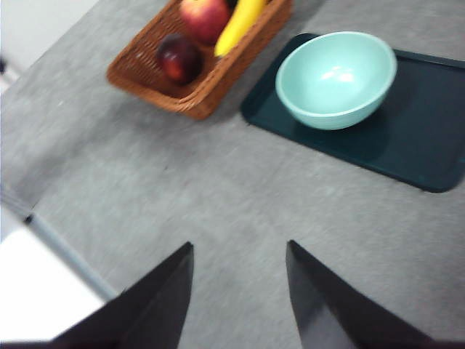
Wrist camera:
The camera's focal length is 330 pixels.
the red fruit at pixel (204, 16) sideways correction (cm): left 4.9
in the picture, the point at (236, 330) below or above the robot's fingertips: below
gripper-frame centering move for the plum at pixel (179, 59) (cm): left 8.2 / up 5.5
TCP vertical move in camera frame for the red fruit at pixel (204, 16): up
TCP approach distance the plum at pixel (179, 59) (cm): 38.4
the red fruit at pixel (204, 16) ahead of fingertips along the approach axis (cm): 42.5
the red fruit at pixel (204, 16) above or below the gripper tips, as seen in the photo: above
